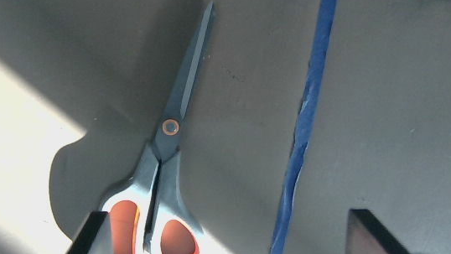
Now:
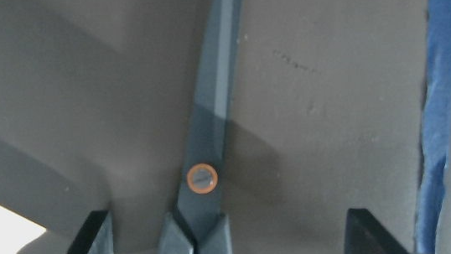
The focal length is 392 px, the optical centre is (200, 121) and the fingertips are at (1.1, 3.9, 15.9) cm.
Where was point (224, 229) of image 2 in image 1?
[177, 157]
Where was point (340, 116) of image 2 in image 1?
[253, 108]
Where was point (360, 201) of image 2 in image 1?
[256, 157]
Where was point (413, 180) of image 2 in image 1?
[287, 152]
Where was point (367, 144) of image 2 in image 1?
[264, 127]
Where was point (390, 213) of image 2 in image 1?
[271, 167]
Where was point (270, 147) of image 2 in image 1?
[211, 118]
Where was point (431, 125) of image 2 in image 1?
[301, 124]
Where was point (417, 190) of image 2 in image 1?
[288, 158]
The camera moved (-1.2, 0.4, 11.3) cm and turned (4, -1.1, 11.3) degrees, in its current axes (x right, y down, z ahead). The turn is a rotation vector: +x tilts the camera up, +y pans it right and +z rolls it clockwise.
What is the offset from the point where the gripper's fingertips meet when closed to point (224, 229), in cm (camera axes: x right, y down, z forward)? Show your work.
Same point in image 1: (177, 157)
Lens distortion: small
Without the rotation = (177, 157) rotated by (-4, 1.1, -11.3) degrees = (195, 188)
Disparity in y = 188 - 229 = -41 px
Pixels from centre = 188 - 121 = 67 px
Depth = (focal length * move down - pixels from centre * move ahead) / disparity = (392 * 0.4 - 67 * 11.3) / (-41) = (156.8 - 757.1) / (-41) = -600.3 / (-41) = 14.6 cm
Right of the camera = (x - centre x) * depth / focal length = (224 - 200) * 14.6 / 392 = 0.9 cm
Down from the camera = (y - centre y) * depth / focal length = (229 - 121) * 14.6 / 392 = 4.0 cm
From the fingertips = (right, down, depth) - fingertips = (0.9, 4.0, 14.6) - (1.1, 3.9, 15.9) = (-0.2, 0.1, -1.3) cm
Would closing now pinch that exact spot? yes
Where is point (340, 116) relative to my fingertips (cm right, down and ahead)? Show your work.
Same point in image 1: (253, 108)
Lens distortion: small
Without the rotation = (253, 108) rotated by (-4, 1.1, -11.3) degrees = (260, 124)
Disparity in x = 260 - 340 = -80 px
Pixels from centre = 260 - 200 = 60 px
Depth = (focal length * move right - pixels from centre * move ahead) / disparity = (392 * (-1.2) - 60 * 11.3) / (-80) = (-470.4 - 678) / (-80) = -1148.4 / (-80) = 14.4 cm
Right of the camera = (x - centre x) * depth / focal length = (340 - 200) * 14.4 / 392 = 5.1 cm
Down from the camera = (y - centre y) * depth / focal length = (116 - 121) * 14.4 / 392 = -0.2 cm
From the fingertips = (right, down, depth) - fingertips = (5.1, -0.2, 14.4) - (1.1, 3.9, 15.9) = (4.0, -4.1, -1.5) cm
Would closing now pinch that exact spot? no
